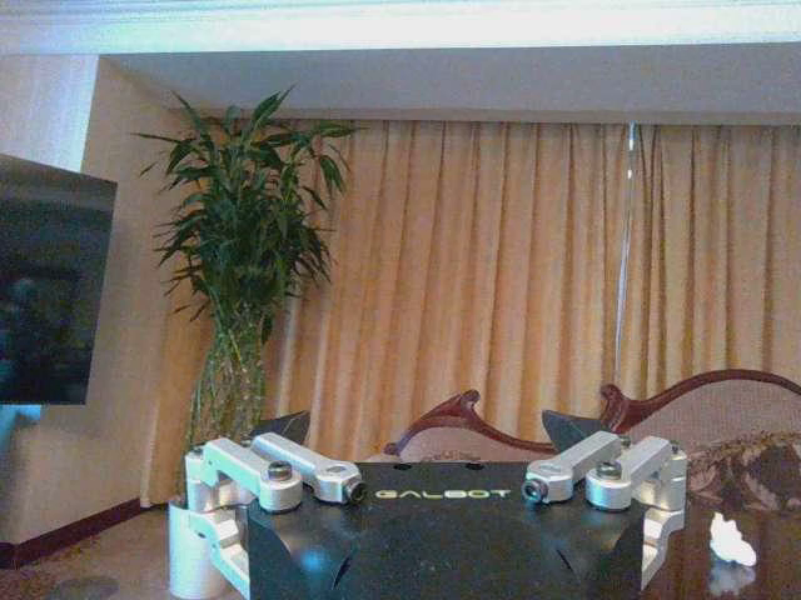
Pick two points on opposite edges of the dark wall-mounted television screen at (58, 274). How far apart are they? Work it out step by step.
Actual size: about 93.7 cm
Edges: (58, 169), (58, 404)
Apparent size = 404 - 169 = 235 px
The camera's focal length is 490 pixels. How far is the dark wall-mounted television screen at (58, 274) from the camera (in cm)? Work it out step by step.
Depth = focal length * actual size / apparent size = 490 * 93.7 / 235 = 195.4 cm
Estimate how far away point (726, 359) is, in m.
2.423
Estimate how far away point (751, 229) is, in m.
2.469
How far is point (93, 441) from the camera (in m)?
2.383
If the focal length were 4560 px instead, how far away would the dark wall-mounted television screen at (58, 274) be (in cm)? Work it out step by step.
Depth = focal length * actual size / apparent size = 4560 * 93.7 / 235 = 1818.2 cm
